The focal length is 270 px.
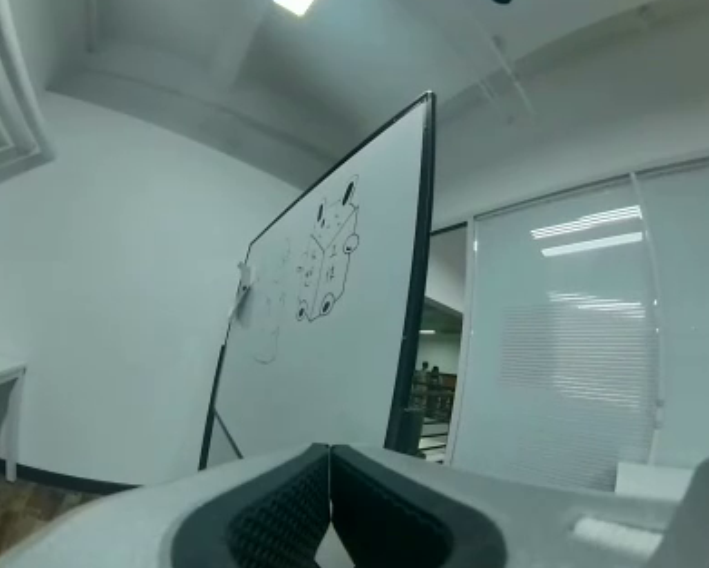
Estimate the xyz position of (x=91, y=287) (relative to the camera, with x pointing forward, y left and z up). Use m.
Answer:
(1.253, 1.599, 0.019)

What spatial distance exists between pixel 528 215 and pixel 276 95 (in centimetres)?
242.2

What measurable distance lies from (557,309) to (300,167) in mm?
2301

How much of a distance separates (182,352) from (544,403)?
2253 millimetres

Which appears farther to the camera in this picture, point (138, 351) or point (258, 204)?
point (258, 204)

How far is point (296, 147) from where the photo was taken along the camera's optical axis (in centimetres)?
243.7

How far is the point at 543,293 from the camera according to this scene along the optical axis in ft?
5.090

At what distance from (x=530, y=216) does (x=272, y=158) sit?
6.841 feet

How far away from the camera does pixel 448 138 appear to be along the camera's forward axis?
100.20 inches

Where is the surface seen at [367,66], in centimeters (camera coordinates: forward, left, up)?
(208.4, -14.2, 189.1)

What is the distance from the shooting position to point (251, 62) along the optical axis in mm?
2018

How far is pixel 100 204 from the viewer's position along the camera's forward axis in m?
1.335

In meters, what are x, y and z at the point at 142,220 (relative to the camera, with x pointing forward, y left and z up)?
(1.500, 1.383, 0.454)

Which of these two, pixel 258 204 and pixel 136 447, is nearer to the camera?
pixel 136 447

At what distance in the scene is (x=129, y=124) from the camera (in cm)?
148.9

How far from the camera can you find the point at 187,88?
1.855m

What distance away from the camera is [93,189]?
130.9 cm

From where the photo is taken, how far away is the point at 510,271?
5.742 ft

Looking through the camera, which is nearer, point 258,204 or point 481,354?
point 481,354

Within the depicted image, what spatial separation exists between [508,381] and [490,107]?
2.364m

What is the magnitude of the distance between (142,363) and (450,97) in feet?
10.804
